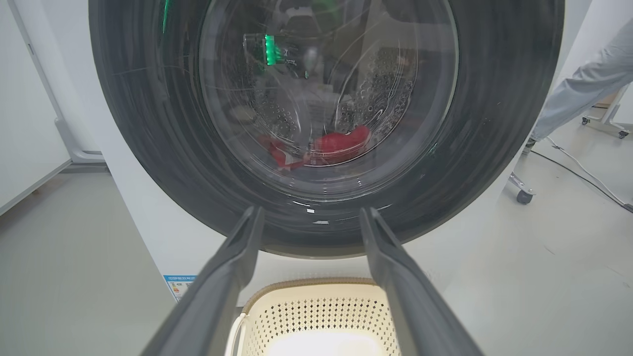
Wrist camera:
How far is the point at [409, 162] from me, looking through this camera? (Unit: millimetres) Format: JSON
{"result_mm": 333}
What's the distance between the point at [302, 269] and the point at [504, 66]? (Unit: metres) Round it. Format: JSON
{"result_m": 0.38}
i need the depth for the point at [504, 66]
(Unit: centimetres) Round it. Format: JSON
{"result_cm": 24}
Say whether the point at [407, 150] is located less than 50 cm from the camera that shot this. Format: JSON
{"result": true}
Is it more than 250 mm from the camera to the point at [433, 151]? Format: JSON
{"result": true}
